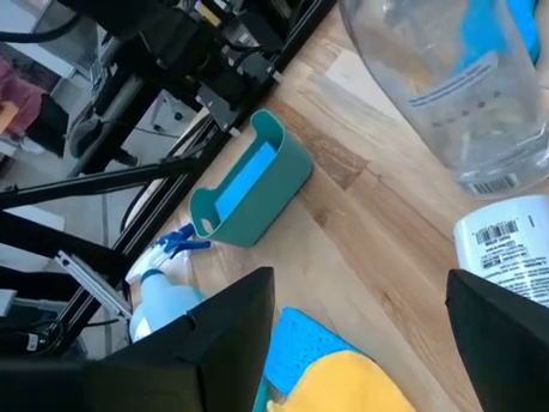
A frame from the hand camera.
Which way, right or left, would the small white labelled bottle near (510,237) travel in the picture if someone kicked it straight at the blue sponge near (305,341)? left
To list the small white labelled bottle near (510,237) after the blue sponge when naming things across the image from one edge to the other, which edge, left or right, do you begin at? left
